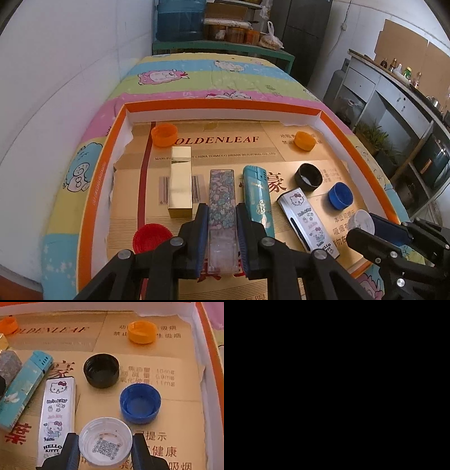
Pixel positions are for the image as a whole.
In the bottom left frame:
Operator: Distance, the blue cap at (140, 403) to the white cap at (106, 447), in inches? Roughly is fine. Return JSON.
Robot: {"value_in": 2}
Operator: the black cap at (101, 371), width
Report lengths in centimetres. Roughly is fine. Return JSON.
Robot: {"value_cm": 3}
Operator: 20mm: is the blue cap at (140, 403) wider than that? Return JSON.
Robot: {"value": true}
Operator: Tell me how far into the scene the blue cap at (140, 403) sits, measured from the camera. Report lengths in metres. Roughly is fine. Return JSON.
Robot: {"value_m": 0.17}
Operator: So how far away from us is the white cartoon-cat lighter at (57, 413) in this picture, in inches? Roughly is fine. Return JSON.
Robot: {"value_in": 6}
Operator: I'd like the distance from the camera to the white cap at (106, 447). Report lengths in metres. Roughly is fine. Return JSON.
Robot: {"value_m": 0.12}
